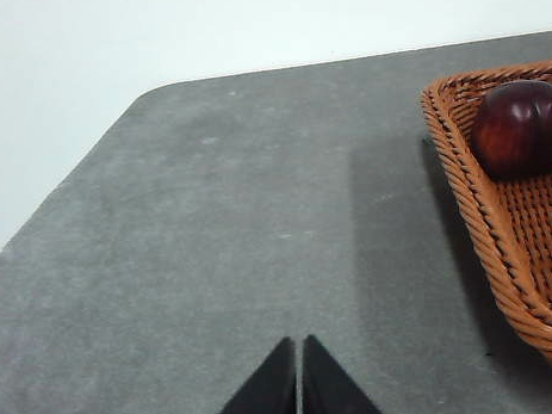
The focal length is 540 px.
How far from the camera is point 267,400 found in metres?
0.092

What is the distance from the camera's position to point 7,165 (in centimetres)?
82.2

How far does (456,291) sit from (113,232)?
0.863 ft

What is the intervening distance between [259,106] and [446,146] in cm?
34.4

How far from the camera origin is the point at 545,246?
0.302m

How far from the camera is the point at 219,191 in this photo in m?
0.457

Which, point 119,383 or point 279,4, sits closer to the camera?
point 119,383

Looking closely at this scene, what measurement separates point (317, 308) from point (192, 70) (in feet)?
1.662

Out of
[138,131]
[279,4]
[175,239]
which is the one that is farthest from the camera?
[279,4]

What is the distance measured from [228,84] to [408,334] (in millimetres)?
527

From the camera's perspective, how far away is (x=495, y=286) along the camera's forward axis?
216mm

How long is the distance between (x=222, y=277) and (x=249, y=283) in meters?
0.021

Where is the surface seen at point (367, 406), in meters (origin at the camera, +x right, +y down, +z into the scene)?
(0.015, 0.033, 0.088)

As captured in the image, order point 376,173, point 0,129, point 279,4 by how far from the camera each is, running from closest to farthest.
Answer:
point 376,173 → point 279,4 → point 0,129

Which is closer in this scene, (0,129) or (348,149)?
(348,149)

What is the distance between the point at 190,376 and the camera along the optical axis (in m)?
0.283

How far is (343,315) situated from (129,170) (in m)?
0.305

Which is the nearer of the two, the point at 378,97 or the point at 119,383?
the point at 119,383

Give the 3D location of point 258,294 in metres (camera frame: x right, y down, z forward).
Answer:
(-0.011, 0.054, 0.331)

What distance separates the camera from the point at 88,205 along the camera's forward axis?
0.477 meters

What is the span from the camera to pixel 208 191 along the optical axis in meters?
0.461

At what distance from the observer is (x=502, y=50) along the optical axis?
647 millimetres

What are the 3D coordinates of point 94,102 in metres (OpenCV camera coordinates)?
(-0.250, -0.145, 0.769)
